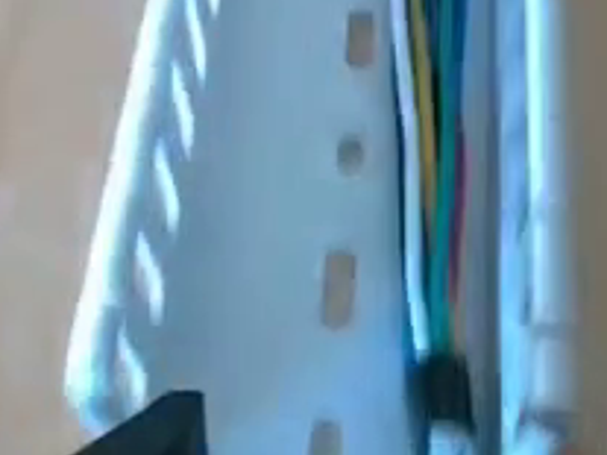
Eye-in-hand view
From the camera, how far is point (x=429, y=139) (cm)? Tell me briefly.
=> From where the picture was taken, point (x=429, y=139) is about 16.2 cm away.
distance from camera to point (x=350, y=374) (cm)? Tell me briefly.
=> The distance from the camera to point (x=350, y=374) is 14.5 cm.
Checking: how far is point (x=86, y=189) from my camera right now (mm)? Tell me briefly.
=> The z-distance from the camera to point (x=86, y=189) is 164 mm.
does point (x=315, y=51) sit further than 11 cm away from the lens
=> Yes.
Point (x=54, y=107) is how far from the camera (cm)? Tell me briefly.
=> Seen from the camera, point (x=54, y=107) lies at a depth of 17.3 cm.
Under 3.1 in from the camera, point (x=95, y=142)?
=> No.
